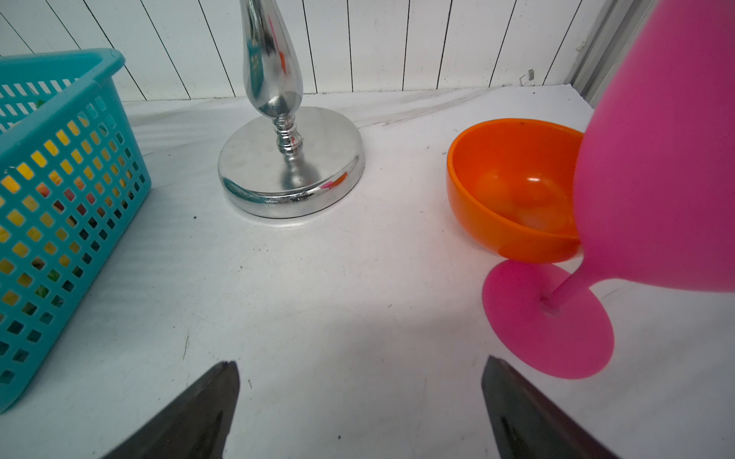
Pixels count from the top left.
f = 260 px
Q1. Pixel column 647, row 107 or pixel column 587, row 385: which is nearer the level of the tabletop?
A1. pixel column 587, row 385

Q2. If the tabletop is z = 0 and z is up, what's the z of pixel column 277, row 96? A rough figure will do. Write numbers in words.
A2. eight centimetres

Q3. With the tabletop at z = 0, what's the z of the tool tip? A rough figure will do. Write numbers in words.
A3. six centimetres

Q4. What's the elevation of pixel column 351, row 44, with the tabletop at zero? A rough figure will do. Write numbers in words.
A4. five centimetres

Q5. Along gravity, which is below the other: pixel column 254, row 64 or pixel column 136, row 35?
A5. pixel column 136, row 35

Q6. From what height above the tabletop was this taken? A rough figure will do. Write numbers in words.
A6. seventeen centimetres

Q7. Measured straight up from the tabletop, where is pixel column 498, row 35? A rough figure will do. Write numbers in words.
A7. six centimetres

